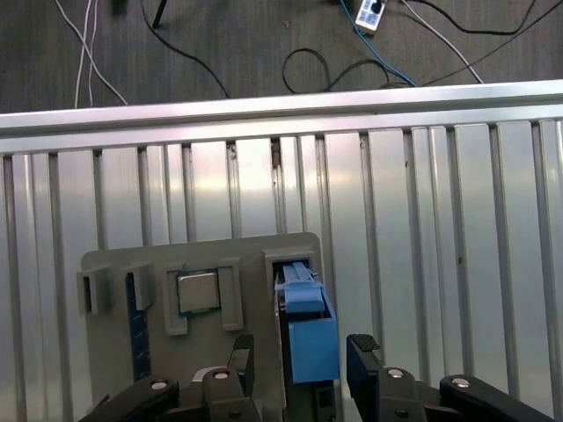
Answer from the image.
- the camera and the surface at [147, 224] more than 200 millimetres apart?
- yes
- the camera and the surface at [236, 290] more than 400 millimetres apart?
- no
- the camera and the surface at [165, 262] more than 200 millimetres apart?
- yes
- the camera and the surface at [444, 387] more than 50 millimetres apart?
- yes
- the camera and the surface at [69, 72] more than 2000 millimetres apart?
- no
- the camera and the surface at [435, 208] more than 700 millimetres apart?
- no
